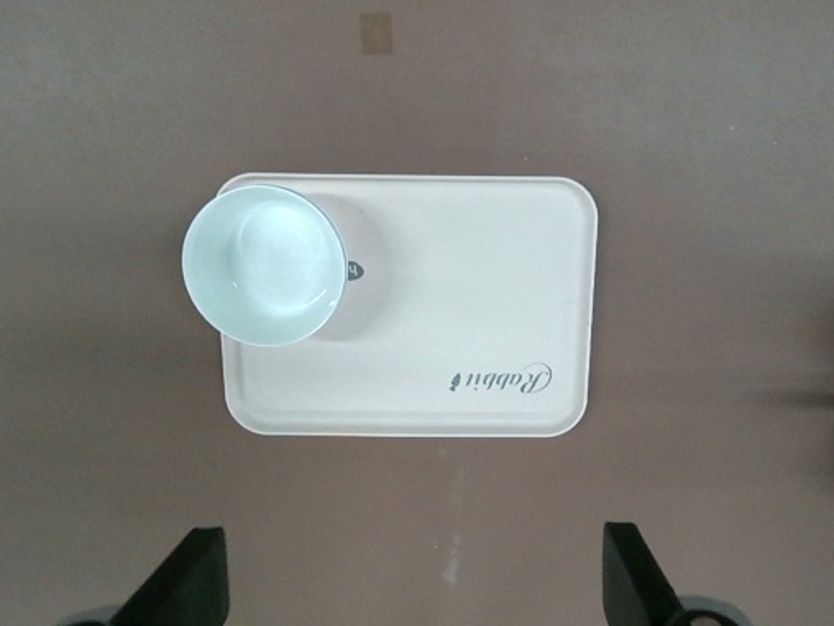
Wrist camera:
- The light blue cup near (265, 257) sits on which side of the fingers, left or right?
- left
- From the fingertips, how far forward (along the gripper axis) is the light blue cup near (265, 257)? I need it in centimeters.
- 35.0 centimeters
